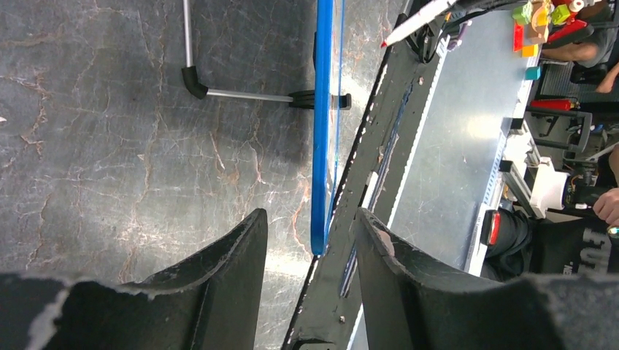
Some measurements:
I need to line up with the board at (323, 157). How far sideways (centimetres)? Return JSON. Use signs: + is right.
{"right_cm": 0.6}
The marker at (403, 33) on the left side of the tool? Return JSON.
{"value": false}
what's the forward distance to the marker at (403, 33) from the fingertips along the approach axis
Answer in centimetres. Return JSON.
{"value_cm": 13.6}
